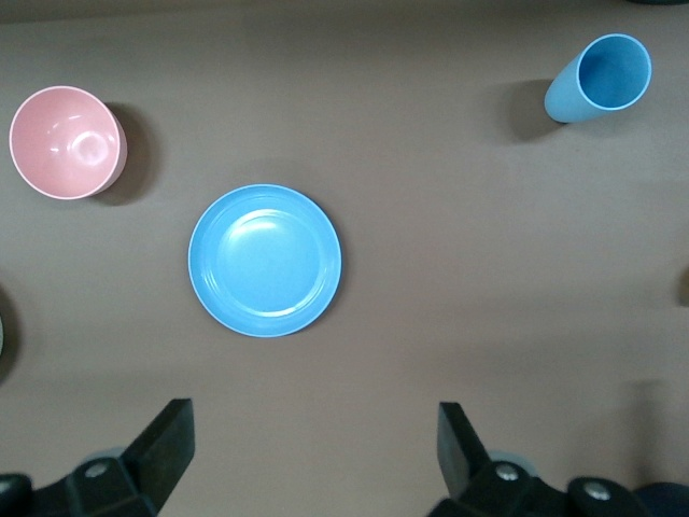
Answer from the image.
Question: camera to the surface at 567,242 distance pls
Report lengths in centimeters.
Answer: 55.3

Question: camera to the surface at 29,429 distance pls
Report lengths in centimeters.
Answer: 58.8

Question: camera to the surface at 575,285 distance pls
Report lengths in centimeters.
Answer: 55.8

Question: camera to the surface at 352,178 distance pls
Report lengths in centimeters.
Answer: 55.2

